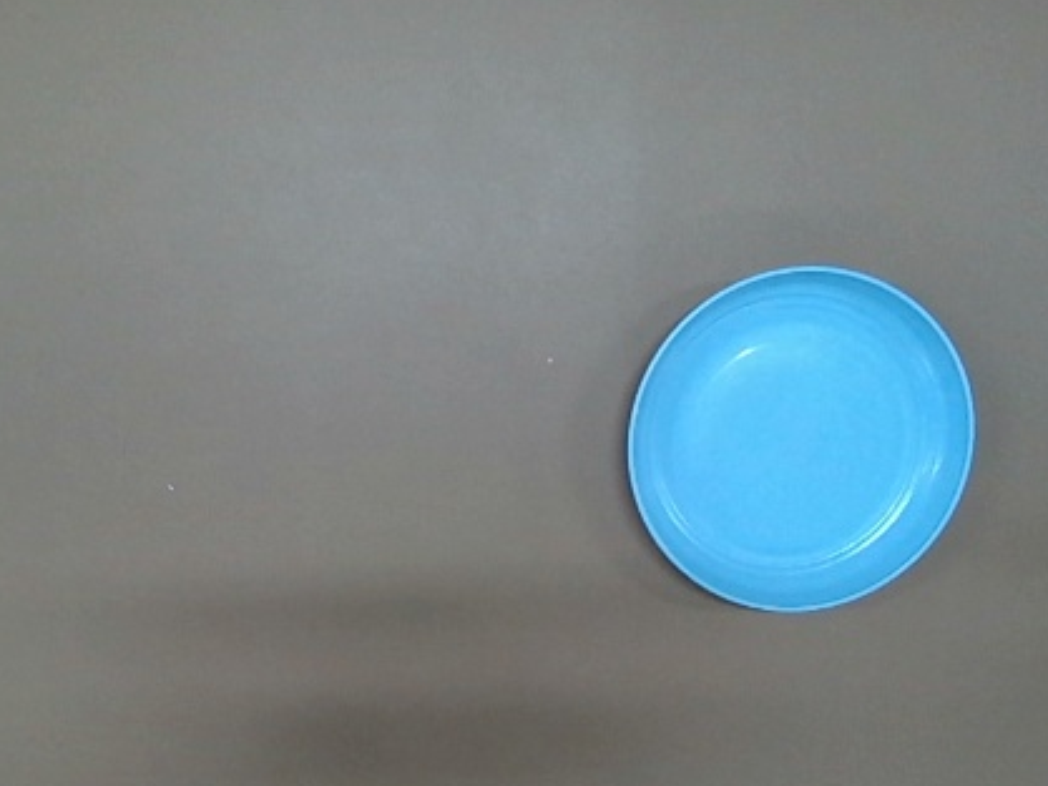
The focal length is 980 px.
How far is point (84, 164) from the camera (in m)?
0.553
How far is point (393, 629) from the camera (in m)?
0.599
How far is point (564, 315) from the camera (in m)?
0.565
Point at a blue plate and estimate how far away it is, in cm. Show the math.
Location: (805, 410)
Edge pixels: (675, 564), (925, 314)
Size in the image = sqrt((925 - 675)^2 + (564 - 314)^2) = 354 px
Physical size: about 19.6 cm
Distance from the camera = focal length * physical size / size in the image = 980 * 19.6 / 354 = 54.3 cm
